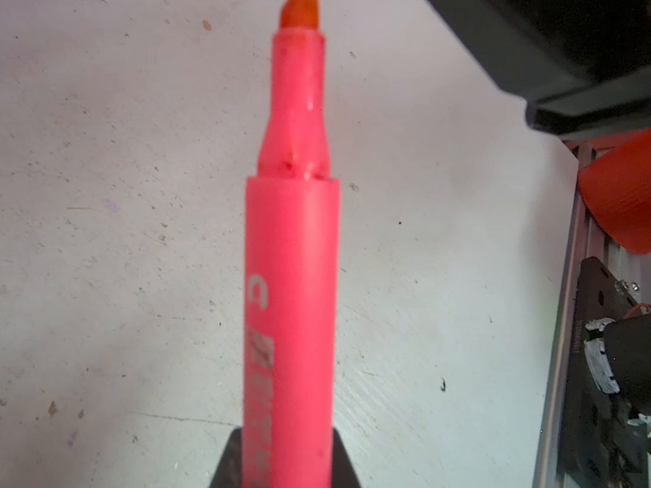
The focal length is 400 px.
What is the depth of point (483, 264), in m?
0.295
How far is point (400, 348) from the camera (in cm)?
22.7
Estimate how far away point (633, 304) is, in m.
0.361
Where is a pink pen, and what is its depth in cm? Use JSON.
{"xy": [293, 191], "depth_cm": 5.6}
